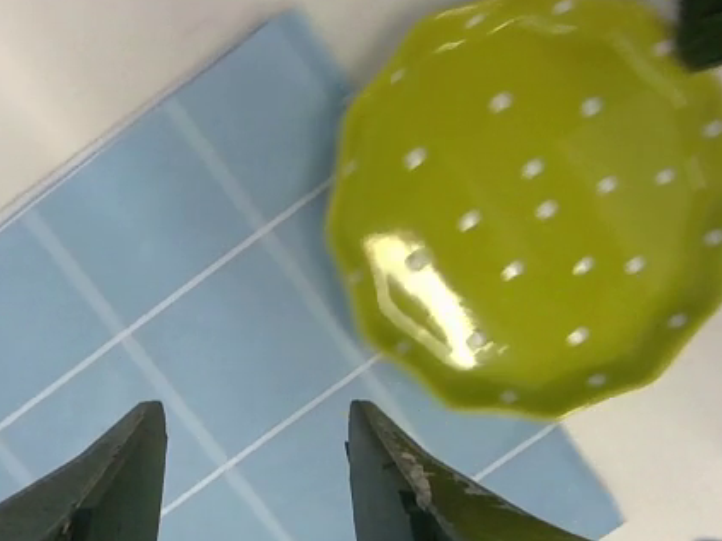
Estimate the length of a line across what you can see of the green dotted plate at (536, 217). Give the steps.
Physical size ≈ 19.2 cm
Edge pixels: (384, 70), (695, 329)
Size in the image = sqrt((695 - 384)^2 + (329 - 70)^2) = 405 px
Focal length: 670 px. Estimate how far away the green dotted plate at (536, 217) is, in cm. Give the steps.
Distance from the camera = focal length * physical size / size in the image = 670 * 19.2 / 405 = 31.8 cm
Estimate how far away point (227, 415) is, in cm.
32.4
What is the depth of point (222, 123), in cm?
30.5
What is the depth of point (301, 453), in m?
0.33
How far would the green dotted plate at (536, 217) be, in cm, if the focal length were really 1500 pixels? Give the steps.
Distance from the camera = focal length * physical size / size in the image = 1500 * 19.2 / 405 = 71.1 cm
